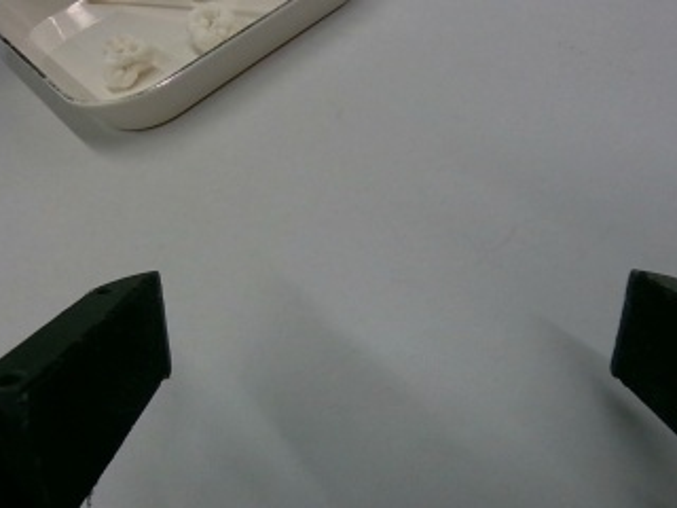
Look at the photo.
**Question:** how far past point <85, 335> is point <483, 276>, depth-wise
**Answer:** approx. 53 millimetres

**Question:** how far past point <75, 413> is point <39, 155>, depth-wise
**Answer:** approx. 121 millimetres

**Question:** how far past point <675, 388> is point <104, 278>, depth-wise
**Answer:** approx. 70 millimetres

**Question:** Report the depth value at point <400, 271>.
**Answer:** approx. 125 millimetres

